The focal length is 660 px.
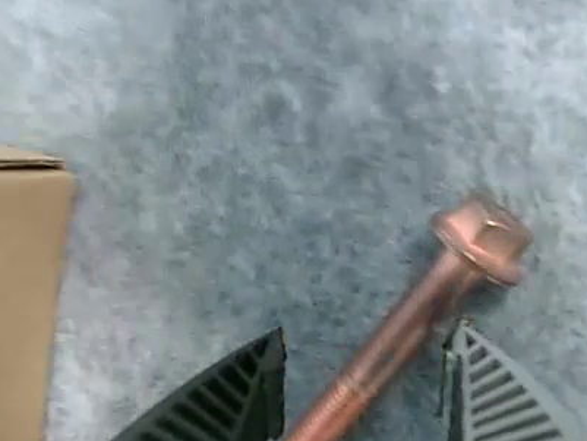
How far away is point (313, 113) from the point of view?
143 millimetres

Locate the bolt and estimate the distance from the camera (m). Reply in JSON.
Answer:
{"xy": [390, 347], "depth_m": 0.136}

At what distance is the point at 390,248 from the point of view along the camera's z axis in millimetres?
139

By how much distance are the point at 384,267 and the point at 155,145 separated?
6.2cm

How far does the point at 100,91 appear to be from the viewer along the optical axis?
16.4 centimetres

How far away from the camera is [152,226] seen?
16.2cm

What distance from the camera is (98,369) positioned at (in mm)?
173

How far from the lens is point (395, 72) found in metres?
0.135

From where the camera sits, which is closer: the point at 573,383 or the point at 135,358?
the point at 573,383

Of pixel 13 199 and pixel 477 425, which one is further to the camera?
pixel 13 199

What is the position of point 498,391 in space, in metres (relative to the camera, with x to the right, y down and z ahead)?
(0.033, 0.028, 0.104)

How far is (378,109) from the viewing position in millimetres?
137

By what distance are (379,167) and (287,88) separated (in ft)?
0.088

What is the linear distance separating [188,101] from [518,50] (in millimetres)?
73

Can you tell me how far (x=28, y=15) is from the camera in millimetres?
170

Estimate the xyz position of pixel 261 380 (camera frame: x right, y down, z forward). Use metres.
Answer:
(-0.006, 0.028, 0.116)

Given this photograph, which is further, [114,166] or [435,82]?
[114,166]

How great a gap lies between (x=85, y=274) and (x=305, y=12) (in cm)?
8.5
